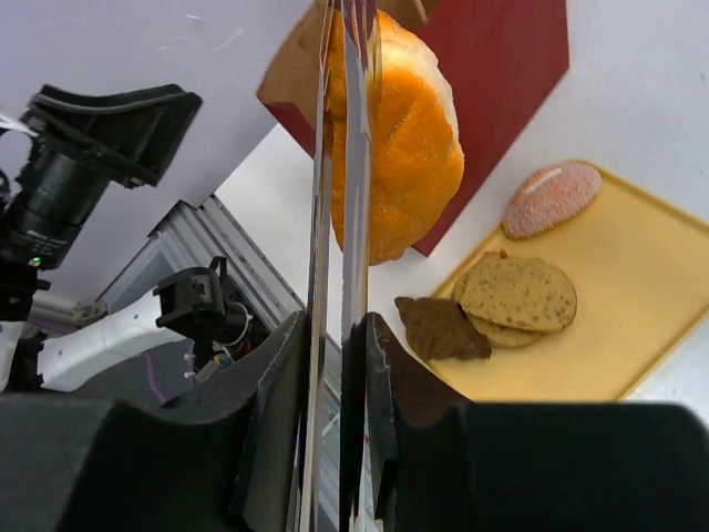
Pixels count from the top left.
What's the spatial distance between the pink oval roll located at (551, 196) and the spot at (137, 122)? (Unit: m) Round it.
I get 0.41m.
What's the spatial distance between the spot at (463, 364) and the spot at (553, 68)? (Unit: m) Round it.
I get 0.38m.
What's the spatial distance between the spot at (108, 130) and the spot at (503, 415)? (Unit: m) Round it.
I get 0.39m.
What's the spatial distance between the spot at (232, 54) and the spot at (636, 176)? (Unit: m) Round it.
I get 0.62m.
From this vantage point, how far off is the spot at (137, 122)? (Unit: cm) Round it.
The depth is 35cm.
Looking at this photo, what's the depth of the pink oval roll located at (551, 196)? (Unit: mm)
About 469mm from the camera.
